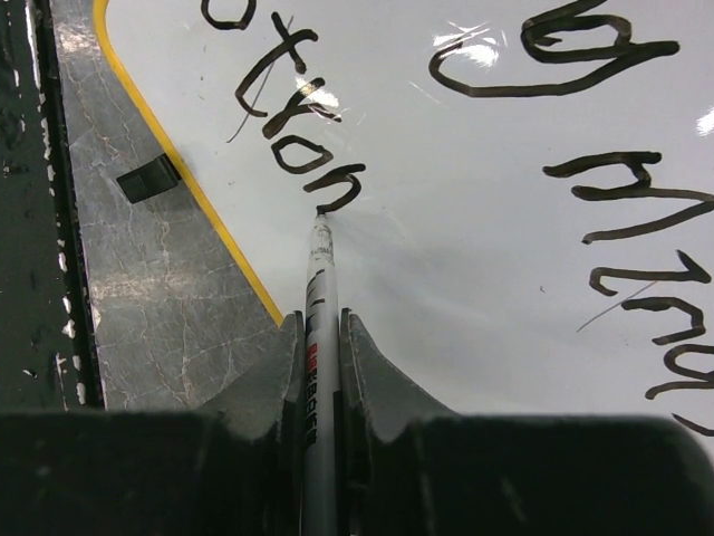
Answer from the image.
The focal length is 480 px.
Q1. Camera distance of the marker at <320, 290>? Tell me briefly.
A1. That's 5.9 in.

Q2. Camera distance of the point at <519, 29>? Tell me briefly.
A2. That's 5.2 in.

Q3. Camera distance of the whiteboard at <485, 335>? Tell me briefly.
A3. That's 7.3 in.

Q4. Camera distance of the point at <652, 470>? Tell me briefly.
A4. That's 1.3 in.

